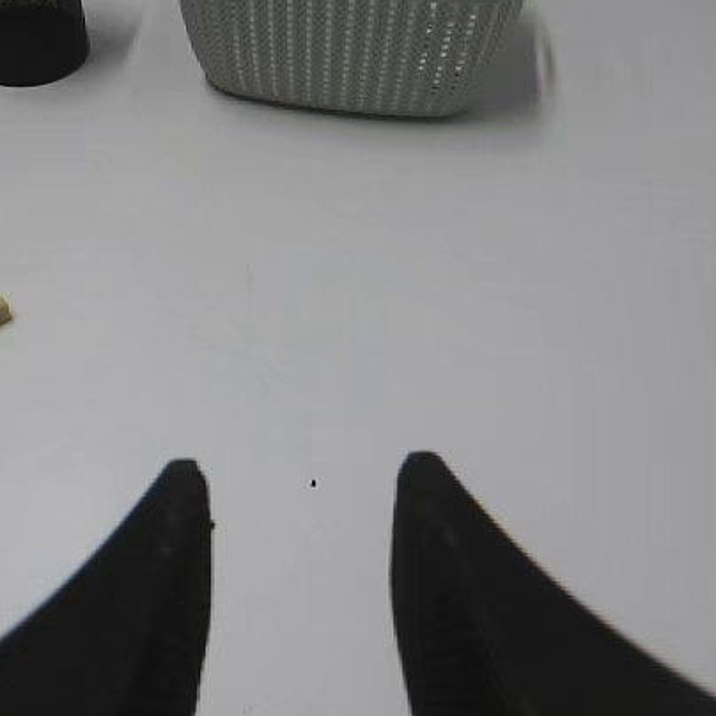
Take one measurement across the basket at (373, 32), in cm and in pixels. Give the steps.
Real size ≈ 17.6 cm
Edges: (188, 34), (505, 34)
Apparent size = 505 − 188 = 317 px
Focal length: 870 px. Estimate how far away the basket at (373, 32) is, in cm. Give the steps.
Depth = focal length × real size / apparent size = 870 × 17.6 / 317 = 48.3 cm
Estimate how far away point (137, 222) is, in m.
0.457
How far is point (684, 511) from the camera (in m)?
0.366
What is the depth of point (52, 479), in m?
0.363
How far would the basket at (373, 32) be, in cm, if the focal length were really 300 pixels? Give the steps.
Depth = focal length × real size / apparent size = 300 × 17.6 / 317 = 16.7 cm
